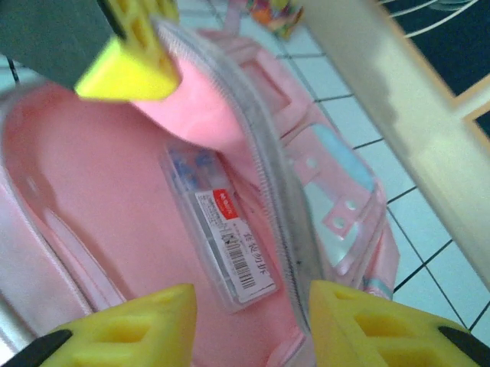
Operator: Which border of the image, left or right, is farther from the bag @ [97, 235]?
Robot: right
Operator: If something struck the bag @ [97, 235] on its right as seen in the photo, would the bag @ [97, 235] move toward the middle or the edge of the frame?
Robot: the edge
